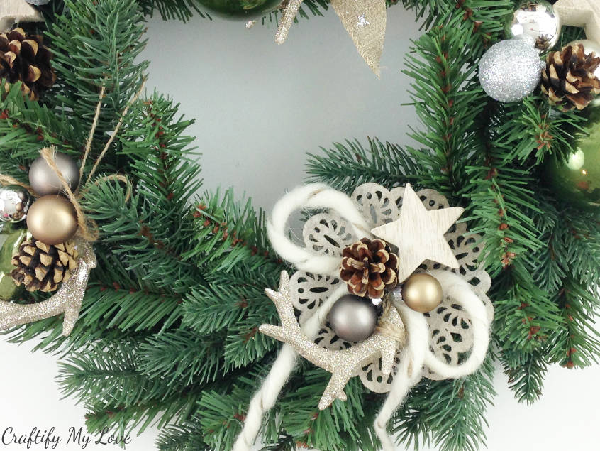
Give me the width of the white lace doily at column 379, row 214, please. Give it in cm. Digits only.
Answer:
12.8
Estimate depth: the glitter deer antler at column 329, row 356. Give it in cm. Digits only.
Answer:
40.9
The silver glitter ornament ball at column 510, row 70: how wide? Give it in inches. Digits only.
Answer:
1.5
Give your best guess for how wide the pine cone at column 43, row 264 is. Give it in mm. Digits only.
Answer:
41
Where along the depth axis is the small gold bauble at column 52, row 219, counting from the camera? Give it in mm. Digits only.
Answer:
416
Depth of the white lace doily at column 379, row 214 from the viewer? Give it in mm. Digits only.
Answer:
430
